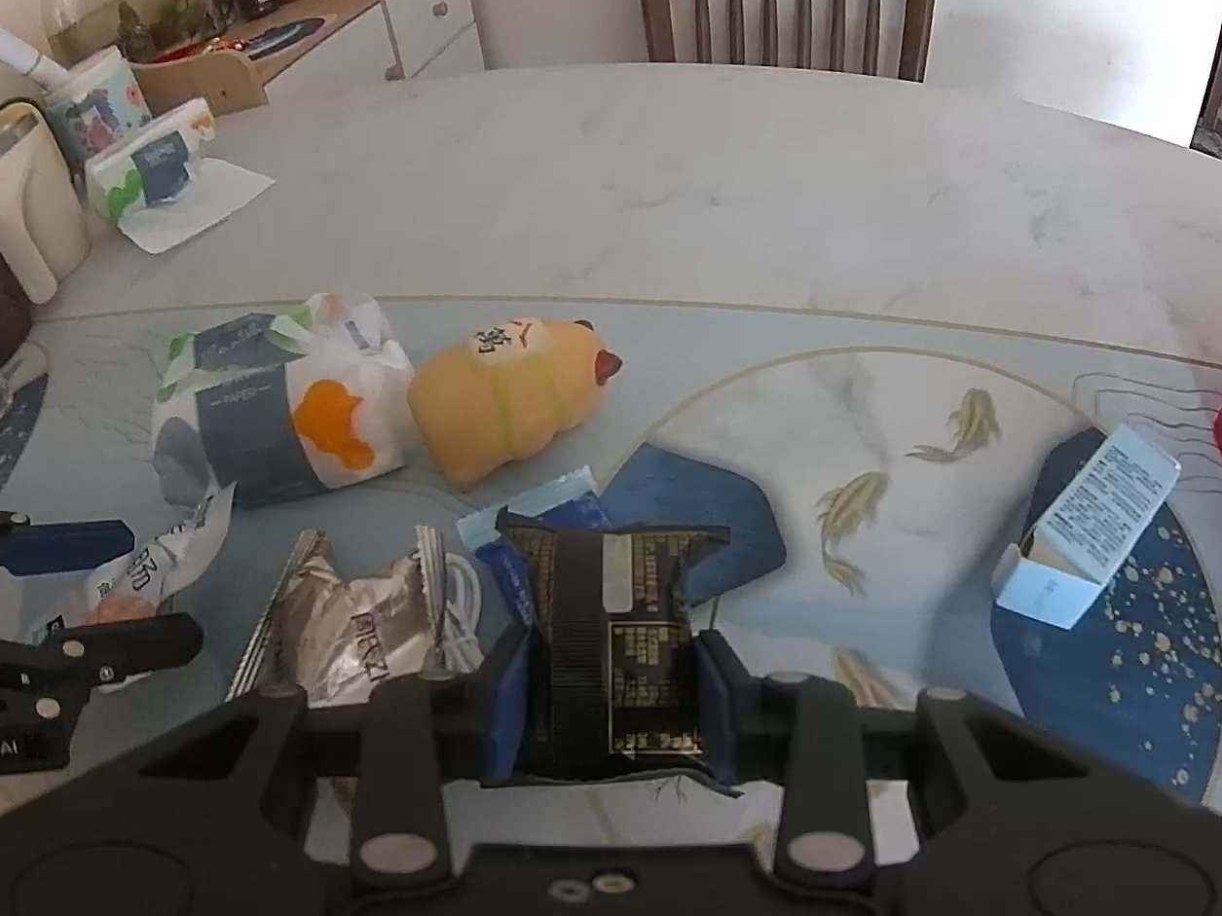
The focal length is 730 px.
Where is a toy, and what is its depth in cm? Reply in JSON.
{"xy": [487, 405], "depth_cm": 24.7}
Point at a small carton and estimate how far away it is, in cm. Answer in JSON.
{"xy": [1050, 576], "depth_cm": 19.9}
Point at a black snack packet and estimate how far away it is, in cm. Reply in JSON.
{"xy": [611, 669], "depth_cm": 13.0}
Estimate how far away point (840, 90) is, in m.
0.465
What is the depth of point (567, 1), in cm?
101.7
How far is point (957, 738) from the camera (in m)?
0.074
